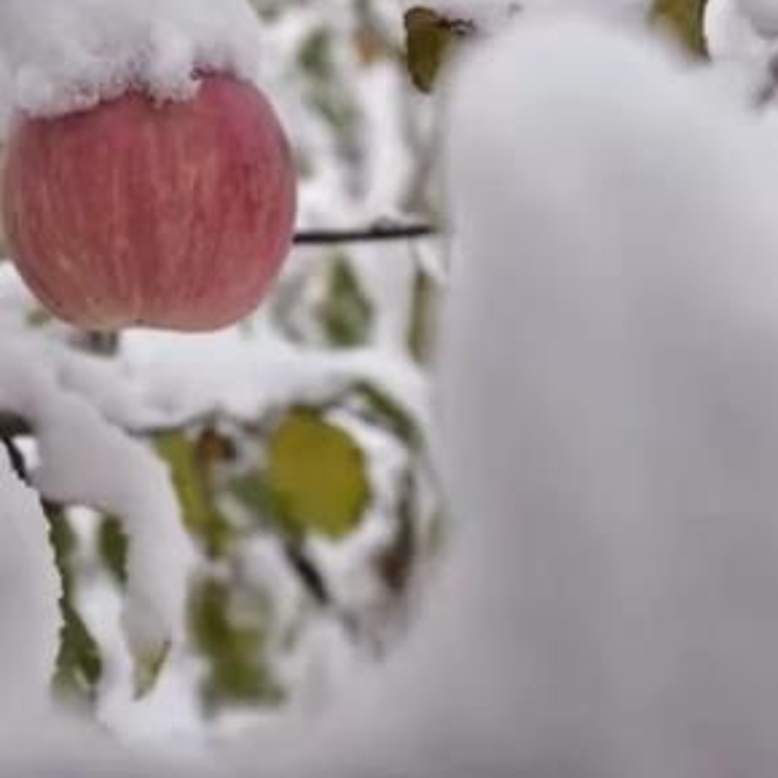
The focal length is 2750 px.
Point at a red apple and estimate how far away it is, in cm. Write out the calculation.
Pixel: (151, 207)
Opposite edges: (1, 226), (293, 189)
Size in the image = sqrt((293 - 1)^2 + (226 - 189)^2) = 294 px
True size: about 7.6 cm
Distance = focal length * true size / size in the image = 2750 * 7.6 / 294 = 71.1 cm
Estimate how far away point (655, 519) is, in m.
0.453
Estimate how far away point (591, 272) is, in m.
0.454
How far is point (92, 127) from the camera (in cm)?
68.1
